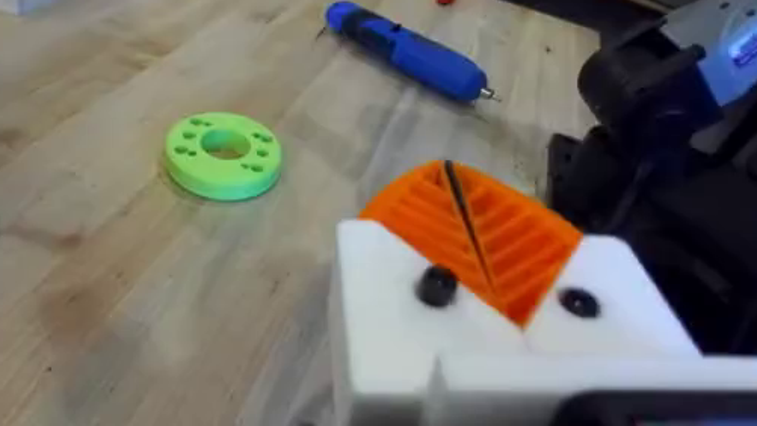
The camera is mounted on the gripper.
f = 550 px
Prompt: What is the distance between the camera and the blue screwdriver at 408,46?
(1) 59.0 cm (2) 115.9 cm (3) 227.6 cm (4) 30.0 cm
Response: 1

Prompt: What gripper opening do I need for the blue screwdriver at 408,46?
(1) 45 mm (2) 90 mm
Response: 1

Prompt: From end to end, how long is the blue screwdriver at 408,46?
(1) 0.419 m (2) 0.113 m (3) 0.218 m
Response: 3

